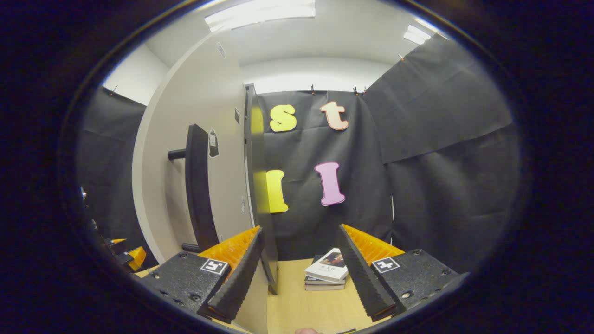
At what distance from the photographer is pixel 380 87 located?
0.792 meters

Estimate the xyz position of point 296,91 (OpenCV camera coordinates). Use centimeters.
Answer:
(-1.1, -72.7, 105.2)

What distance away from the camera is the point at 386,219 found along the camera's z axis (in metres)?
0.841

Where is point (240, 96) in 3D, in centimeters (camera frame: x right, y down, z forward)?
(-18.9, -27.5, 40.7)

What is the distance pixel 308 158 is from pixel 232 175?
66.1cm

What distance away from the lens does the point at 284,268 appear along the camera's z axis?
0.718 meters

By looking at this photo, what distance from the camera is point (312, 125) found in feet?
3.262

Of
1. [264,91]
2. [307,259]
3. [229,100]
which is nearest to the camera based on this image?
[229,100]

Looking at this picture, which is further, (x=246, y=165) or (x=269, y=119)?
(x=269, y=119)

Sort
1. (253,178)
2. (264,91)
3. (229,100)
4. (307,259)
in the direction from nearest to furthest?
1. (229,100)
2. (253,178)
3. (307,259)
4. (264,91)

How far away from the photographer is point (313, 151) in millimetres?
950

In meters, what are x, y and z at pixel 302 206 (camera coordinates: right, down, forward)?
(0.026, 0.249, 0.893)

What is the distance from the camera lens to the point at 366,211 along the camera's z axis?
2.841 feet

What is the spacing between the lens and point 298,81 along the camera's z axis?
1089mm

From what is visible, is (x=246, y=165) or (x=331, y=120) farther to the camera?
(x=331, y=120)

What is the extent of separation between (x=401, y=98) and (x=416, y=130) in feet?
0.851

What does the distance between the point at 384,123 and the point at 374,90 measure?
0.321 meters

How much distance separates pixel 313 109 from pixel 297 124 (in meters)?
0.197

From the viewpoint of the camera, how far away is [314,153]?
3.116 ft

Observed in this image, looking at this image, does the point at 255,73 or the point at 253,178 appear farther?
the point at 255,73

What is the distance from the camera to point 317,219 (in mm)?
878

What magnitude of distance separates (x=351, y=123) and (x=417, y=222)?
2.863 feet

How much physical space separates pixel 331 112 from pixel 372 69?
0.912 meters
